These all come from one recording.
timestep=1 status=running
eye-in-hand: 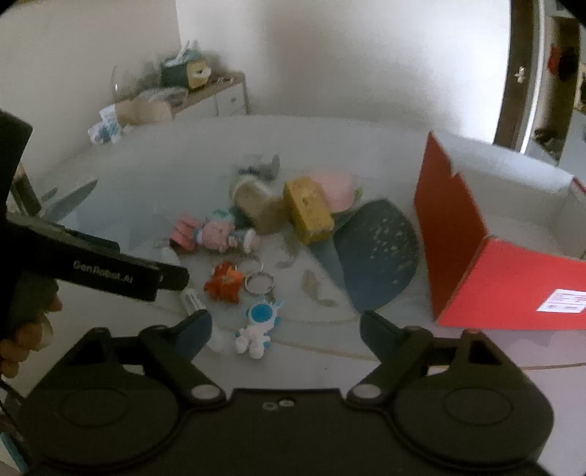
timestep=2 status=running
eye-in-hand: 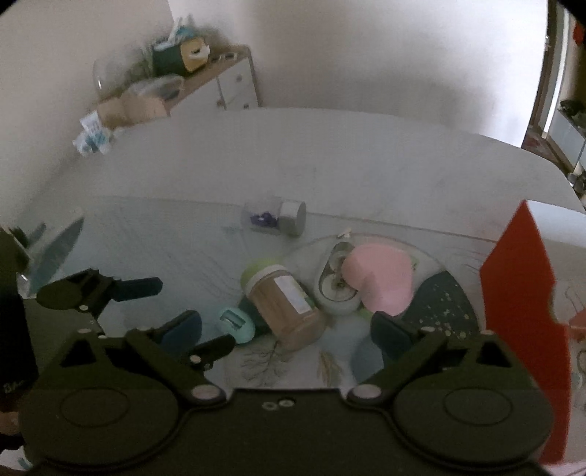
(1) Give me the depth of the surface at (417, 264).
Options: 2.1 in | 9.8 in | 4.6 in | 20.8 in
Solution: 9.8 in
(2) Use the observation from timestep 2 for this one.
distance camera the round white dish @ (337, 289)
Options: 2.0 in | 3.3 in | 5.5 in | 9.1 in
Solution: 9.1 in
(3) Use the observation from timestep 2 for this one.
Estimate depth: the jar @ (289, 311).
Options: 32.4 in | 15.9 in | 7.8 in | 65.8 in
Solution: 7.8 in
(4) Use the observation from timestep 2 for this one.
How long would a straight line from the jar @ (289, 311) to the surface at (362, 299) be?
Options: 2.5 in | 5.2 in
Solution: 2.5 in
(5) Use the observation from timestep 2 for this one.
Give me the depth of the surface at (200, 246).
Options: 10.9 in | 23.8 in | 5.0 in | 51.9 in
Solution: 10.9 in
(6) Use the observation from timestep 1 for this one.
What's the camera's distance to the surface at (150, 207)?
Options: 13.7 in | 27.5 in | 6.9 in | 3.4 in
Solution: 13.7 in
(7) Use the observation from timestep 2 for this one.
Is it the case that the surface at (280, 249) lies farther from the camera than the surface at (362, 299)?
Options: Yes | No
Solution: Yes
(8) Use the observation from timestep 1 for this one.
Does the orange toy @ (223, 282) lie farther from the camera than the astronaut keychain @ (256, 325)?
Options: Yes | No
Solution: Yes
